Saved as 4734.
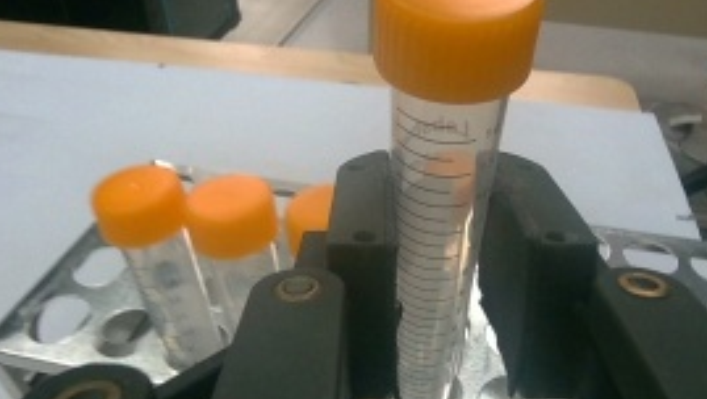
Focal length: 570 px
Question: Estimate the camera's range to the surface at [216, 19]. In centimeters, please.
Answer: 202.2

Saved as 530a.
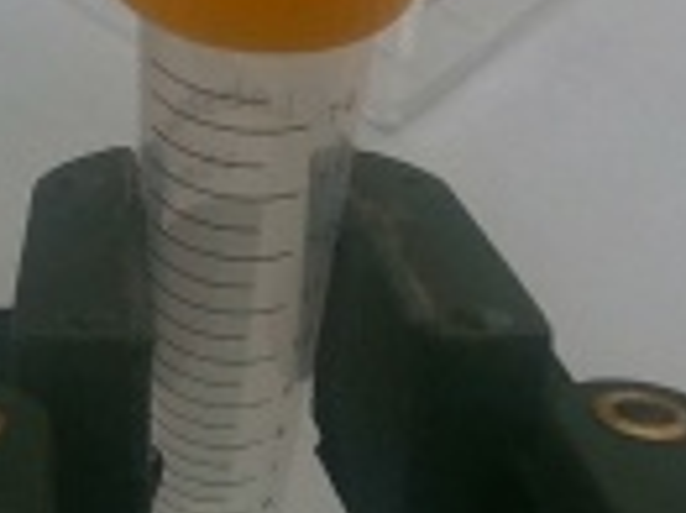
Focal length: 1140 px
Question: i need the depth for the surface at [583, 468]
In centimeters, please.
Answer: 7.0

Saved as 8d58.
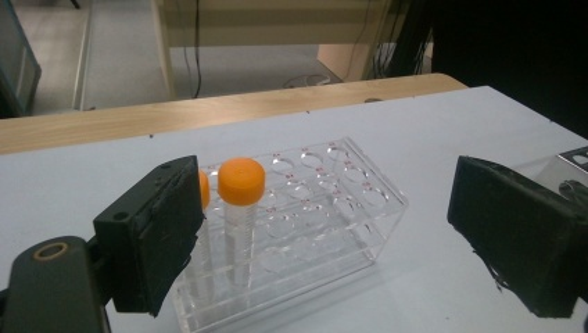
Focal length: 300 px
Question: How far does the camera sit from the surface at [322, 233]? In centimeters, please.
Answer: 18.0

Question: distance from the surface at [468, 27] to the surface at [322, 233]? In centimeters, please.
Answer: 139.6

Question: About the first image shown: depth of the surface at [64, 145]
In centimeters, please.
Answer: 39.9

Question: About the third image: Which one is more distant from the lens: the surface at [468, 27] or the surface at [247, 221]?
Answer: surface at [468, 27]

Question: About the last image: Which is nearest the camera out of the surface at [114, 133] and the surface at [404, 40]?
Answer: surface at [114, 133]

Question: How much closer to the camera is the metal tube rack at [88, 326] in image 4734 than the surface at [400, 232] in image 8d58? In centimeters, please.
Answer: 9.5

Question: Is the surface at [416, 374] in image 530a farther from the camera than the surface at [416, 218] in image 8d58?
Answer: no

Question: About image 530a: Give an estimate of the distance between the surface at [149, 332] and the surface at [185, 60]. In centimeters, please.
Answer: 1.7

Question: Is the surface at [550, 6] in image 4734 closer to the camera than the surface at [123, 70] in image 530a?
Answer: no

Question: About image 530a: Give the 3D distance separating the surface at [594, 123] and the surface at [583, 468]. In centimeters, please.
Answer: 19.9

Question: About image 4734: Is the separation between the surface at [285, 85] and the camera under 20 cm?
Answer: no

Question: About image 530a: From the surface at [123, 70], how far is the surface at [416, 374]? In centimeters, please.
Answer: 19.2

